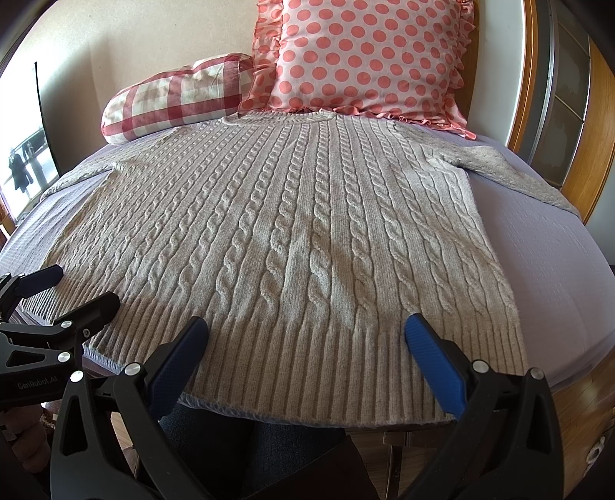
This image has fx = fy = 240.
<question>Find the depth of the spot at 196,65. In centimetres, please. Roughly is fine. Don't use digits.</question>
<answer>Thirty-seven centimetres</answer>
<question>How far away does the spot at 305,303 sit from the point where this was shot? In centimetres, please. Roughly is fine. Don't use digits.</question>
<answer>Twelve centimetres</answer>
<question>Now find how far the spot at 376,409 is from the spot at 437,280. In centimetres, please. Roughly is fine. Don't use digits.</question>
<answer>Nine centimetres</answer>
